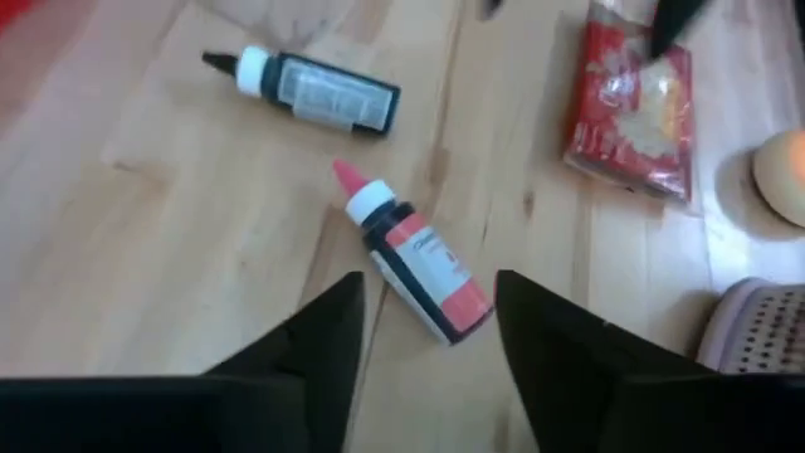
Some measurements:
1. how far do I still have to push forward to be even with the red food packet at [629, 107]
A rough figure will do.
22cm
2. Which way, up or down in its own camera frame, should the end effector shift to point directly at the black bottle at [320, 87]?
up
3. How big is the gap between the gripper tips and the white cap at [370, 201]? A rough figure will do.
12cm
4. Is the red food packet at [629, 107] right of the gripper or left of it?
right
